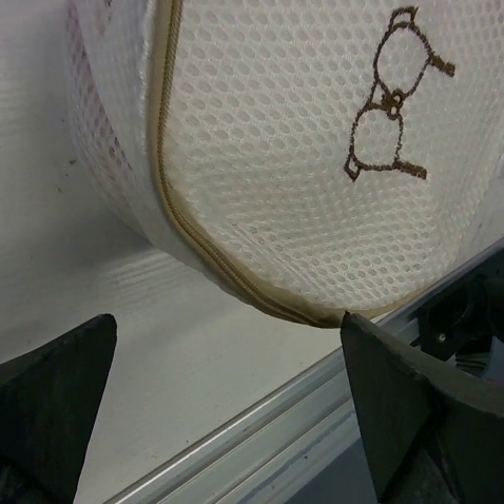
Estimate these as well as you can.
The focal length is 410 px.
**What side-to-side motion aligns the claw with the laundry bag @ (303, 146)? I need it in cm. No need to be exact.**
Should be 2 centimetres right.

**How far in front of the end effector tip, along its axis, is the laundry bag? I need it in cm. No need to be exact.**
Approx. 3 centimetres.

